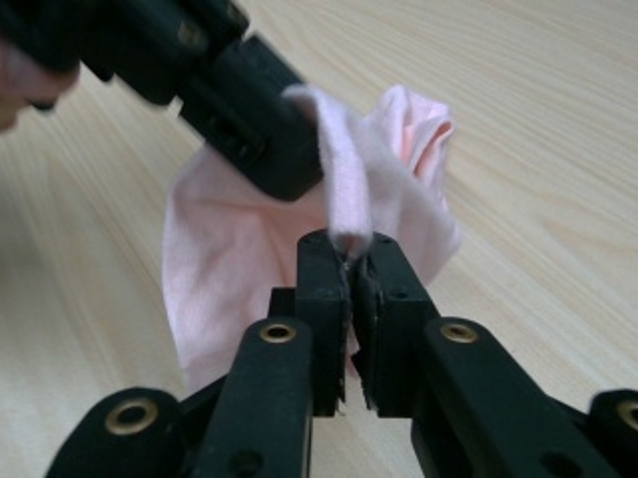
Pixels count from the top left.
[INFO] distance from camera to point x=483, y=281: 18.9 centimeters
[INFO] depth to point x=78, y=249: 19.3 centimeters
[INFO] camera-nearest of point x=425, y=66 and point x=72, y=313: Point x=72, y=313
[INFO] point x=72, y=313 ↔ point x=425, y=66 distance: 25.7 centimeters
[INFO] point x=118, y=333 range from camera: 16.9 centimeters
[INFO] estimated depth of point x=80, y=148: 23.5 centimeters
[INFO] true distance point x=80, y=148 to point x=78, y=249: 7.3 centimeters
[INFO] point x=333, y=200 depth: 9.0 centimeters
